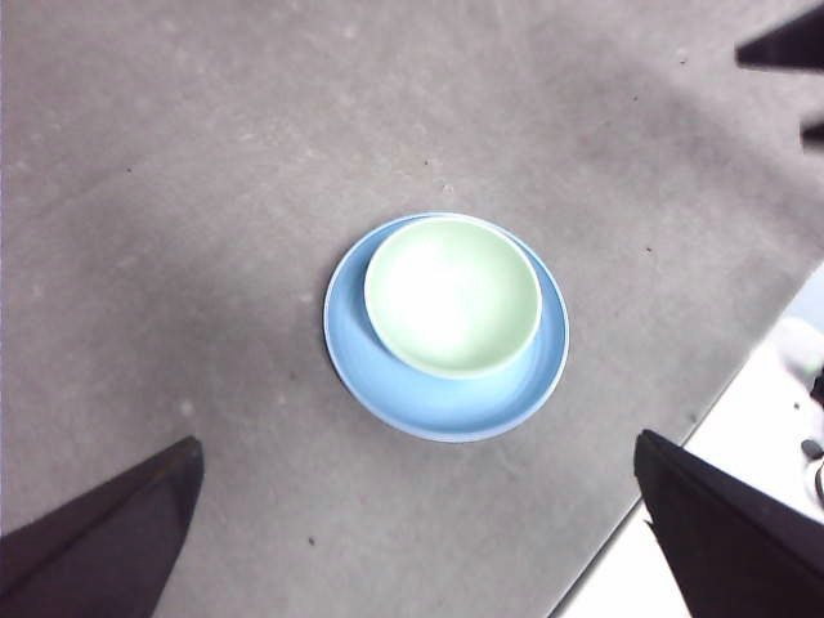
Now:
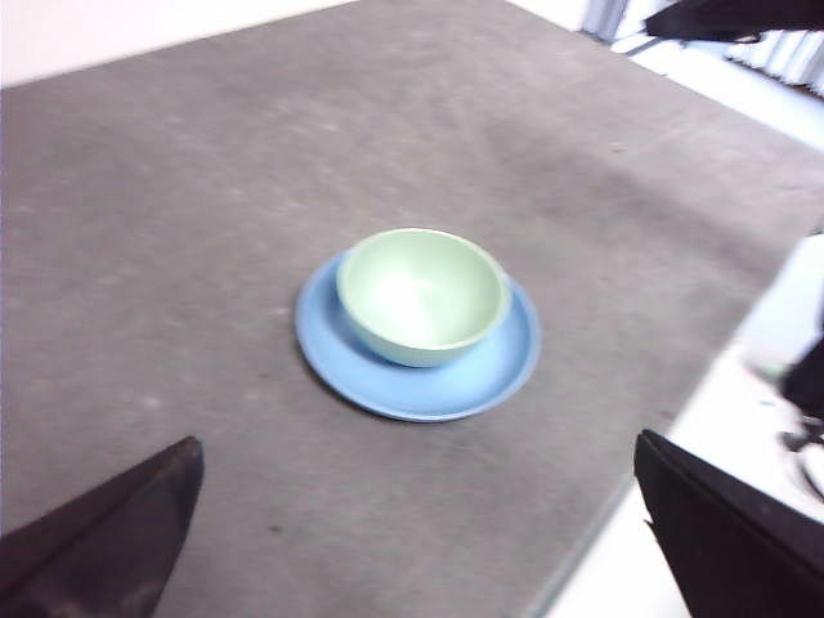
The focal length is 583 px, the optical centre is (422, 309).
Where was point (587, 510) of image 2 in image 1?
[601, 521]
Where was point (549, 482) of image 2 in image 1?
[567, 491]
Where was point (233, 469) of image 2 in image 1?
[269, 482]
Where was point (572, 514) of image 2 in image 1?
[586, 525]
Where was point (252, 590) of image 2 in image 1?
[294, 603]
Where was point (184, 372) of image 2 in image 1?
[213, 374]
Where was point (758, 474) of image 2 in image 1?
[770, 480]
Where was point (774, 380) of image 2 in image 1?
[805, 374]
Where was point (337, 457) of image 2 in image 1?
[367, 468]
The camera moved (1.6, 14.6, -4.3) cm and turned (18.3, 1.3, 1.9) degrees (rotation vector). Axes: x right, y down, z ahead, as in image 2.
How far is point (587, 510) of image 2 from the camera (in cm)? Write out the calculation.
In image 1: (601, 521)
Lens distortion: small
Corrected for the turn = (601, 521) rotated by (-18.3, -1.3, -1.9) degrees = (631, 758)
Disparity in y = 758 − 510 = 248 px
Pixels from centre = 758 − 309 = 449 px
Depth = (focal length × move down − pixels from centre × move ahead) ÷ disparity = (583 × 14.6 − 449 × (-4.3)) ÷ 248 = (8511.8 − (-1930.7)) ÷ 248 = 10442.5 ÷ 248 = 42.1 cm
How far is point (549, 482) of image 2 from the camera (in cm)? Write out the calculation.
In image 1: (567, 491)
Lens distortion: small
Corrected for the turn = (567, 491) rotated by (-18.3, -1.3, -1.9) degrees = (587, 719)
Disparity in y = 719 − 482 = 237 px
Pixels from centre = 719 − 309 = 410 px
Depth = (focal length × move down − pixels from centre × move ahead) ÷ disparity = (583 × 14.6 − 410 × (-4.3)) ÷ 237 = (8511.8 − (-1763)) ÷ 237 = 10274.8 ÷ 237 = 43.4 cm
